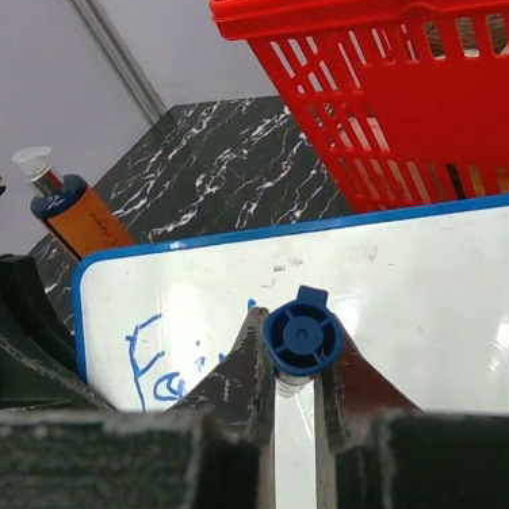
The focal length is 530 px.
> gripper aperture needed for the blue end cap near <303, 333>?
Somewhere near 1.4 cm.
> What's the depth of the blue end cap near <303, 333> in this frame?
The depth is 9.7 cm.
